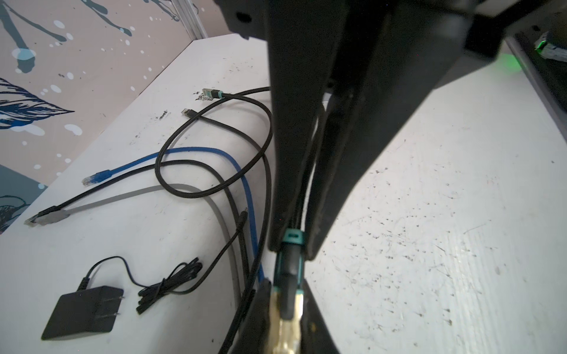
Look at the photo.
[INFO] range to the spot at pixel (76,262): 0.248 metres
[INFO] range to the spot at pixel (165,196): 0.275 metres
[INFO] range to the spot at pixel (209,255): 0.211 metres
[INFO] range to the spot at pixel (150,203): 0.276 metres
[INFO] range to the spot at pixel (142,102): 0.468 metres
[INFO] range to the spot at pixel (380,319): 0.148 metres
